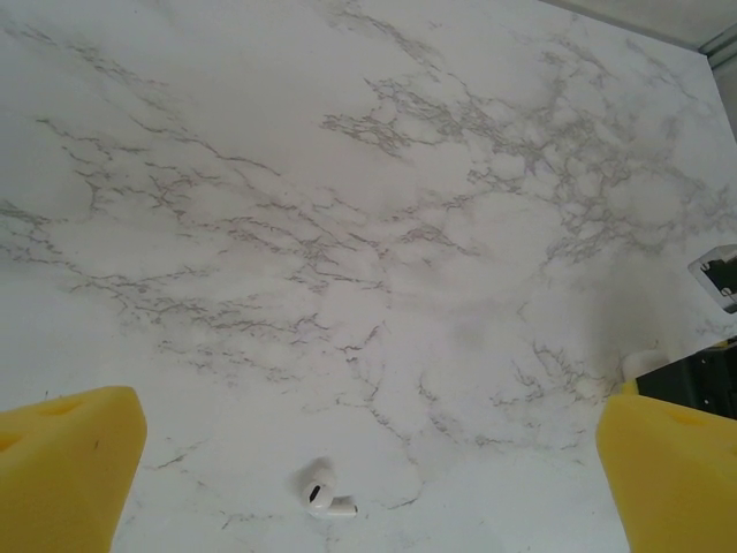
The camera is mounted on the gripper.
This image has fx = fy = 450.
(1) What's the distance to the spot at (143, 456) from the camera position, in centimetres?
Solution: The distance from the camera to the spot at (143, 456) is 20.6 cm.
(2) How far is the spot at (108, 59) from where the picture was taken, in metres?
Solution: From the viewpoint of this photo, the spot at (108, 59) is 0.244 m away.
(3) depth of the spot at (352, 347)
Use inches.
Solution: From the viewpoint of this photo, the spot at (352, 347) is 10.4 in away.
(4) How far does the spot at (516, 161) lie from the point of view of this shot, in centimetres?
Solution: The camera sees the spot at (516, 161) at a depth of 36.7 cm.
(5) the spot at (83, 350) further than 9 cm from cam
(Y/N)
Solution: Y
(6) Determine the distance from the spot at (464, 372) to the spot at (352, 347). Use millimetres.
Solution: The 3D distance between the spot at (464, 372) and the spot at (352, 347) comes to 81 mm.
